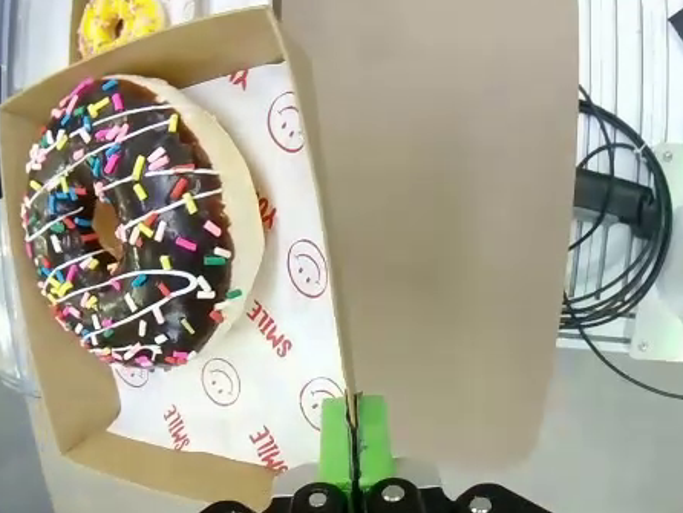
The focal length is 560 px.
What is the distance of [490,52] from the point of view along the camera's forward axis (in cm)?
41.6

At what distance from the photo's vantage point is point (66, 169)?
17.2cm

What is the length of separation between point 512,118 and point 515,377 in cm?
22.3

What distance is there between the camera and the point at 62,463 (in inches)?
76.07

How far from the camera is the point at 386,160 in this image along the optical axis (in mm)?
456

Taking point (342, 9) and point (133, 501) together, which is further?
point (133, 501)

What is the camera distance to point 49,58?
515mm

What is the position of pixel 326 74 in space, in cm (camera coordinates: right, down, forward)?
(-1.2, -15.4, 45.3)

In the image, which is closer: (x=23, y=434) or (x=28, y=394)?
(x=28, y=394)

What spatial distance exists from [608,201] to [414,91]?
237 mm

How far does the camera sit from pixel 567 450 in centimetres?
133.6

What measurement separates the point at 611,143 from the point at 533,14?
19.1 cm

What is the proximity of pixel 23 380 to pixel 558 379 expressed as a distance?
123.9 cm

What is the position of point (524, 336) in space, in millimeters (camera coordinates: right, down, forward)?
(158, 68, 457)

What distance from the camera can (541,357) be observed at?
0.457m

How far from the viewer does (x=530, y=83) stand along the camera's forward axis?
0.413m

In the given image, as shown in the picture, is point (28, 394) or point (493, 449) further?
point (493, 449)
